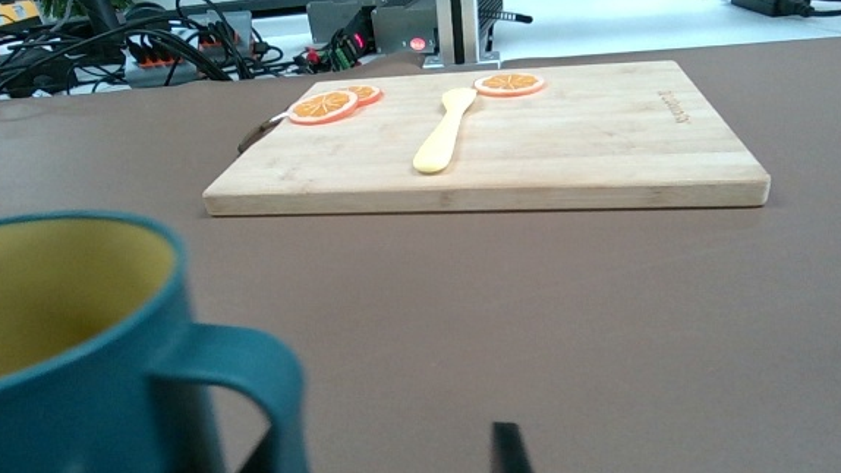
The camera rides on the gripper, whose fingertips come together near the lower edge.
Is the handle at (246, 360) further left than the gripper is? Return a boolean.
true
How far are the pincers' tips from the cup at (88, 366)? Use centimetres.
9.3
